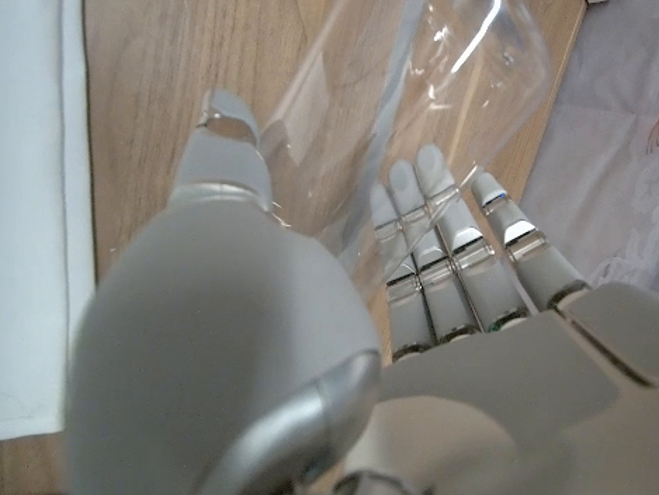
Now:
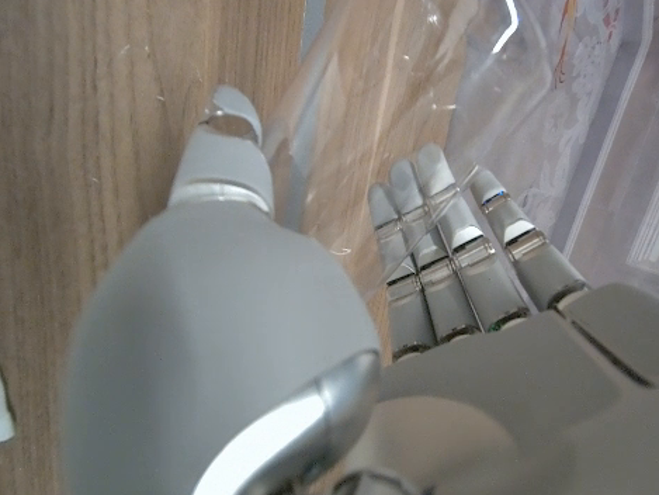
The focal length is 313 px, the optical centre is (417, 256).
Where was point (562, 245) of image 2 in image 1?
hidden
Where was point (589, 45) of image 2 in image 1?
out of view
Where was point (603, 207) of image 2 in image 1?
out of view
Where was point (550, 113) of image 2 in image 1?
[642, 177]
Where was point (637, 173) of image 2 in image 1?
out of view
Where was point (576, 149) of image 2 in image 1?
out of view
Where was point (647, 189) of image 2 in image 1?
out of view
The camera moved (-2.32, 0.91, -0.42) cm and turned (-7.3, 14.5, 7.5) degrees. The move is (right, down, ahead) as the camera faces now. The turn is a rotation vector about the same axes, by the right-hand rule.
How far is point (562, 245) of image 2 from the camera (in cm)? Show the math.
Same point in image 1: hidden, so can't triangulate
Depth: about 40.0 cm
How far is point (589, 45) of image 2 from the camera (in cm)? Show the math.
Same point in image 1: out of view, so can't triangulate
Depth: about 37.8 cm
